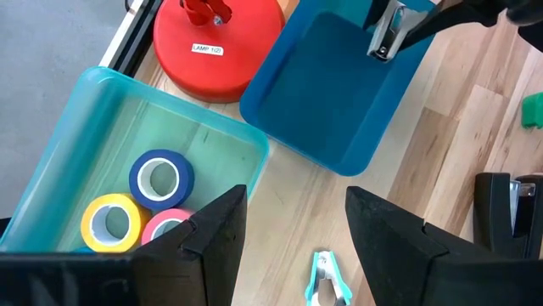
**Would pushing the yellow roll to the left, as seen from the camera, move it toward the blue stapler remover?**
no

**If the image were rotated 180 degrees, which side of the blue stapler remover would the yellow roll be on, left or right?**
right

